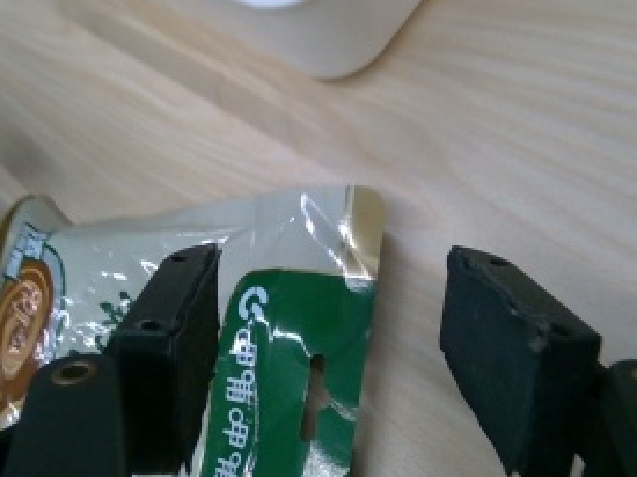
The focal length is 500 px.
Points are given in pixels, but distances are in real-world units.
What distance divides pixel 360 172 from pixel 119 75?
143 mm

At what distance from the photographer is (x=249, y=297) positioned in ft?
0.518

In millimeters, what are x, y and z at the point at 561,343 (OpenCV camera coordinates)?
(33, 14, 71)

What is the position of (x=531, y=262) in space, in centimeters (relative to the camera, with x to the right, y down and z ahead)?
(6.1, 0.7, 14.9)

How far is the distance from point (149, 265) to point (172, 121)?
0.073 meters

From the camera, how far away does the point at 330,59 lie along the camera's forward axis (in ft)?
0.579

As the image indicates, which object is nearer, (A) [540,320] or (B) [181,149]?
(A) [540,320]

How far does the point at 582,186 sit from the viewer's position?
151 mm

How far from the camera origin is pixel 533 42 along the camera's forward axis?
0.172 metres

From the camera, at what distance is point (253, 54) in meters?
0.216

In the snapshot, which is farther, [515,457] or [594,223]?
[594,223]

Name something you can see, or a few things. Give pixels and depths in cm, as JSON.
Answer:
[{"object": "tub", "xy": [290, 3], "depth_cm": 14.7}]

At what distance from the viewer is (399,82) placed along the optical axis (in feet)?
0.607

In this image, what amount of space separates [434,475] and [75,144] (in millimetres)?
212

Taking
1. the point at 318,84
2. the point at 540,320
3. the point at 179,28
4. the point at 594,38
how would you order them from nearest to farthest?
1. the point at 540,320
2. the point at 594,38
3. the point at 318,84
4. the point at 179,28

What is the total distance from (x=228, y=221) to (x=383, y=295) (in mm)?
65

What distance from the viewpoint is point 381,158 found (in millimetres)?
177

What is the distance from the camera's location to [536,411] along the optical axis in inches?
2.92
